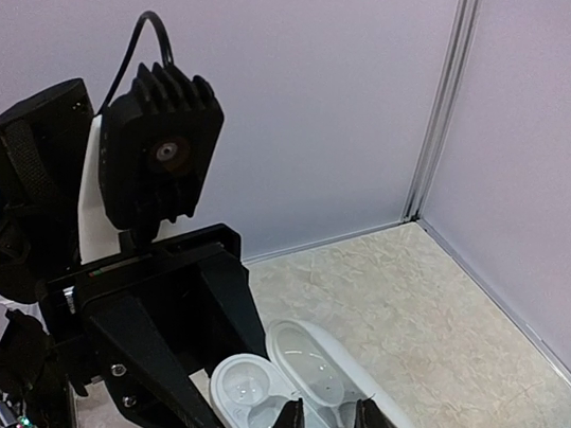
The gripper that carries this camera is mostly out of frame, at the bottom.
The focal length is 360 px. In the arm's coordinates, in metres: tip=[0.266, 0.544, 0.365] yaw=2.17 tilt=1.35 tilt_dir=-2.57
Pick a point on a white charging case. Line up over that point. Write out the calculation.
White charging case: at (309, 368)
Where the gripper would land: (327, 421)
Error right in the image ~ -0.006 m
Error up in the image ~ 0.016 m
Image right, in the arm's axes = (cos(yaw), sin(yaw)) = (cos(2.17), sin(2.17)) = (-0.564, 0.826)
Image up, in the arm's axes = (-sin(yaw), cos(yaw)) = (-0.826, -0.564)
Move = error right * image right + error up * image up = -0.006 * (-0.564, 0.826) + 0.016 * (-0.826, -0.564) = (-0.010, -0.014) m
New position = tip + move = (0.266, 0.544) + (-0.010, -0.014) = (0.256, 0.530) m
Length of the move = sqrt((-0.010)**2 + (-0.014)**2) = 0.017 m
Lined up before moving (within 0.02 m)? 0.017 < 0.02, so yes
